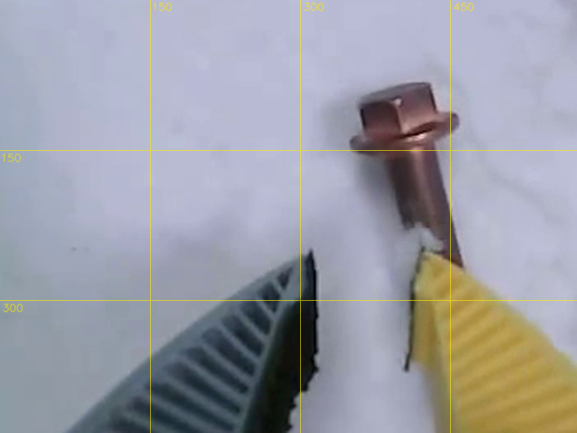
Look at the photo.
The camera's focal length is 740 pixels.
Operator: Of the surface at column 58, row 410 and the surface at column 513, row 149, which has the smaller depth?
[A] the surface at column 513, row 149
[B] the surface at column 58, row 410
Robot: A
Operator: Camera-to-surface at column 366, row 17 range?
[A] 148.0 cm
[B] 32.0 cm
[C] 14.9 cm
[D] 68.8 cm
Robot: C
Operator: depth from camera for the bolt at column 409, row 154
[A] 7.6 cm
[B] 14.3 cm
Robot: B
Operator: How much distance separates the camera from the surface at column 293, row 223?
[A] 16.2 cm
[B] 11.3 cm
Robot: A
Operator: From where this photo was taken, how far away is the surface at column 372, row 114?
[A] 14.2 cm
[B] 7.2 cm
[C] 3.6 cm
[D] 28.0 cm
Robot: A
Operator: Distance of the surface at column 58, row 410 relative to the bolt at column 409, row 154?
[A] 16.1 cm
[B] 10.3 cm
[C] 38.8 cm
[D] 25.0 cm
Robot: B
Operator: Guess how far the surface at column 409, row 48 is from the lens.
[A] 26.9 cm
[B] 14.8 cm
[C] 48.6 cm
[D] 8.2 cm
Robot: B
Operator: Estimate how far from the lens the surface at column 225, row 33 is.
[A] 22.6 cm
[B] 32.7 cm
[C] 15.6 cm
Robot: C
